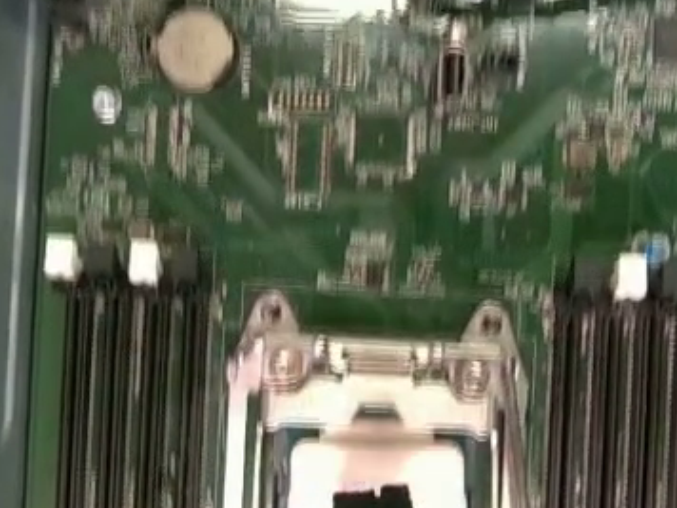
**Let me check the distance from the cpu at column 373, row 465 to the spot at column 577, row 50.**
About 0.116 m apart.

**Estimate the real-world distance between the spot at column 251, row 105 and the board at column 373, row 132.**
approx 0.032 m

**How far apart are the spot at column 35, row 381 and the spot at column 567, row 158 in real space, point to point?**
roughly 0.149 m

